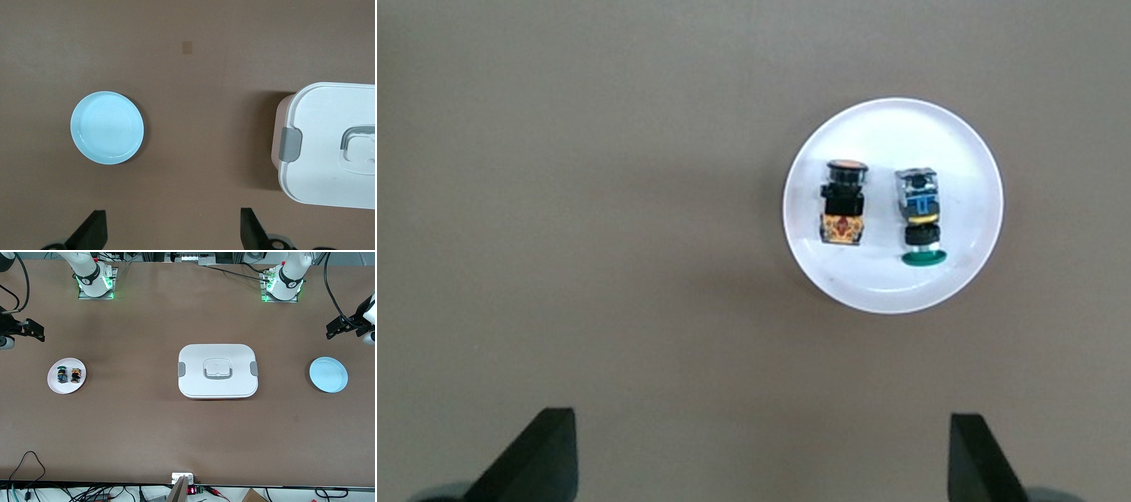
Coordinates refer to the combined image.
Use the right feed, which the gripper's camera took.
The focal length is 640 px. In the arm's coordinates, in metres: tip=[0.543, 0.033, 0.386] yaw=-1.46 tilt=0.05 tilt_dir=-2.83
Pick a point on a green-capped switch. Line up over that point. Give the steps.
Green-capped switch: pixel (920, 219)
Where the gripper would land: (788, 194)
Gap right in the picture ≈ 0.107 m
Gap up in the picture ≈ -0.019 m
Picture right, in the arm's axes = (cos(yaw), sin(yaw)) = (cos(-1.46), sin(-1.46)) = (0.111, -0.994)
Picture up, in the arm's axes = (-sin(yaw), cos(yaw)) = (0.994, 0.111)
Move = gap right × picture right + gap up × picture up = 0.107 × (0.111, -0.994) + (-0.019) × (0.994, 0.111) = (-0.007, -0.108) m
New position = tip + move = (0.543, 0.033) + (-0.007, -0.108) = (0.536, -0.075) m
Distance to move = √((-0.007)² + (-0.108)²) = 0.108 m
Lined up before moving (within 0.02 m)? 0.108 ≥ 0.02, so no
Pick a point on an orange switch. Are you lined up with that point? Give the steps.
Orange switch: pixel (843, 206)
Where the gripper would land: (788, 194)
Gap right in the picture ≈ 0.044 m
Gap up in the picture ≈ -0.008 m
Picture right, in the arm's axes = (cos(yaw), sin(yaw)) = (cos(-1.46), sin(-1.46)) = (0.111, -0.994)
Picture up, in the arm's axes = (-sin(yaw), cos(yaw)) = (0.994, 0.111)
Move = gap right × picture right + gap up × picture up = 0.044 × (0.111, -0.994) + (-0.008) × (0.994, 0.111) = (-0.003, -0.045) m
New position = tip + move = (0.543, 0.033) + (-0.003, -0.045) = (0.540, -0.012) m
Distance to move = √((-0.003)² + (-0.045)²) = 0.045 m
Lined up (within 0.02 m)? 0.045 ≥ 0.02, so no
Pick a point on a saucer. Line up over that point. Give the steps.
Saucer: pixel (972, 152)
Where the gripper would land: (788, 194)
Gap right in the picture ≈ 0.154 m
Gap up in the picture ≈ 0.032 m
Picture right, in the arm's axes = (cos(yaw), sin(yaw)) = (cos(-1.46), sin(-1.46)) = (0.111, -0.994)
Picture up, in the arm's axes = (-sin(yaw), cos(yaw)) = (0.994, 0.111)
Move = gap right × picture right + gap up × picture up = 0.154 × (0.111, -0.994) + 0.032 × (0.994, 0.111) = (0.049, -0.150) m
New position = tip + move = (0.543, 0.033) + (0.049, -0.150) = (0.592, -0.117) m
Distance to move = √(0.049² + (-0.150)²) = 0.158 m
Lined up before moving (within 0.02 m)? 0.158 ≥ 0.02, so no
